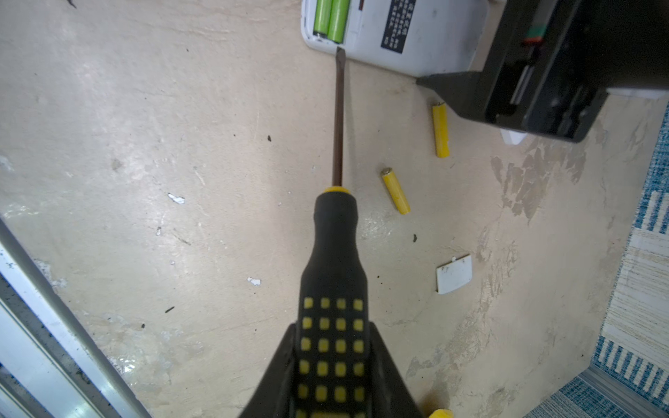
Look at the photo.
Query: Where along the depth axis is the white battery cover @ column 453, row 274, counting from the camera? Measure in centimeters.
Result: The camera is 26.8cm from the white battery cover @ column 453, row 274.
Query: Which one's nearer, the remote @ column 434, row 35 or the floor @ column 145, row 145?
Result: I'd say the floor.
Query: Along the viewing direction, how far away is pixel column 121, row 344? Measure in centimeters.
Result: Close to 16.8cm.
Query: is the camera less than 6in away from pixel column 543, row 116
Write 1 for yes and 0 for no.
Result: 1
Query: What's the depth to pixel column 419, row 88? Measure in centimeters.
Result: Pixel column 419, row 88 sits about 19.2cm away.
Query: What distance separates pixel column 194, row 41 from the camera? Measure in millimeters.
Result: The camera is 135mm from pixel column 194, row 41.
